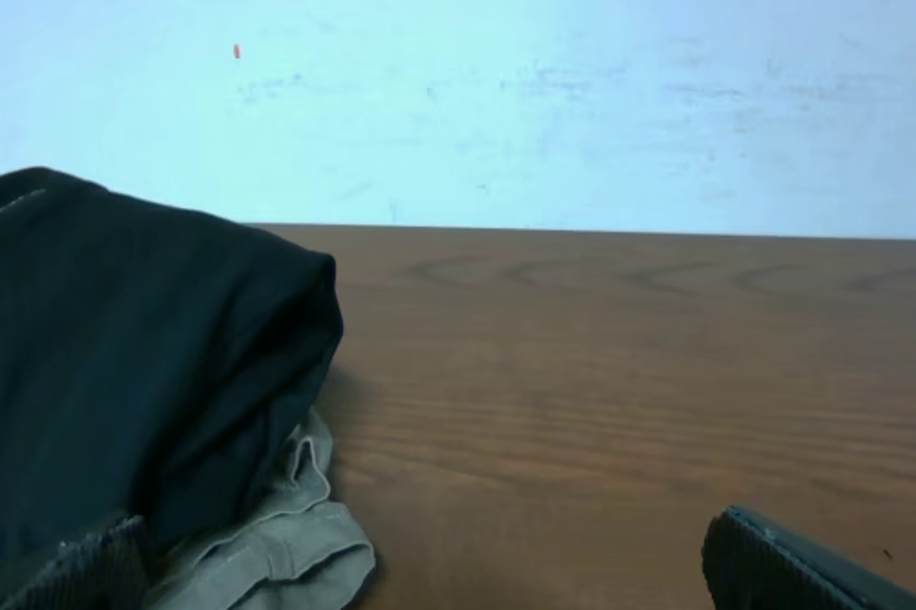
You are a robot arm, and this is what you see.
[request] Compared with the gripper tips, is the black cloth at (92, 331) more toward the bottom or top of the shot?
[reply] top
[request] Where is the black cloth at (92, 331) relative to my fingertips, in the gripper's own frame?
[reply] 4.8 in to the left, then 0.8 in down, then 4.6 in forward
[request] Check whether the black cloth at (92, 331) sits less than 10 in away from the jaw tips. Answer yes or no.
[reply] yes
